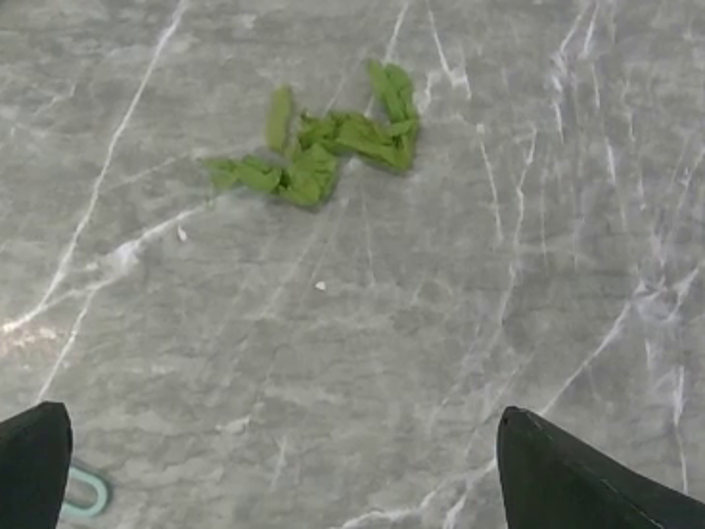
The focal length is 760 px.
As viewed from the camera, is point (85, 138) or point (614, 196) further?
point (614, 196)

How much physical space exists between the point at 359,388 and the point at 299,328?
4.4 cm

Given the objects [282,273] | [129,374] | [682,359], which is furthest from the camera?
[682,359]

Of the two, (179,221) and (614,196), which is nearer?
(179,221)

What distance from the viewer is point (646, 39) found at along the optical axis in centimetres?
46.2

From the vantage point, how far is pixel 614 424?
1.357 feet

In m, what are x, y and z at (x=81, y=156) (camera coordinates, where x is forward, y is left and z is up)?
(0.390, 0.141, 0.056)

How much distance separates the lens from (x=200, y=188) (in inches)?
15.66

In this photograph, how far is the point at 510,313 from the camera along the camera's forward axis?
0.41m

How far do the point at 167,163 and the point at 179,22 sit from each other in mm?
79

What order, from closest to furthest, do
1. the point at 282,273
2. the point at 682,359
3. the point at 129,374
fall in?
the point at 129,374
the point at 282,273
the point at 682,359

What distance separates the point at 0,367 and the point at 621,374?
328mm

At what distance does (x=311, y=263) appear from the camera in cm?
40.0

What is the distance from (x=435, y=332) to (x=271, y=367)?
3.55 inches

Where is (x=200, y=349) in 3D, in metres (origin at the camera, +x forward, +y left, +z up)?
(0.381, 0.078, -0.044)

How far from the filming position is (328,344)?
394 mm

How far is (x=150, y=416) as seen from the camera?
371 millimetres

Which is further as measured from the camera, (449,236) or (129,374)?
(449,236)

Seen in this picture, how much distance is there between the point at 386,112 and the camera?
16.70 inches

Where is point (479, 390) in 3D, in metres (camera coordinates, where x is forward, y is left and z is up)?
(0.404, -0.068, -0.067)

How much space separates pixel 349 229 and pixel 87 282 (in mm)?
140

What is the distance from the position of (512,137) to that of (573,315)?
0.10 metres

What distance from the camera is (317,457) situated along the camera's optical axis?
38.1cm
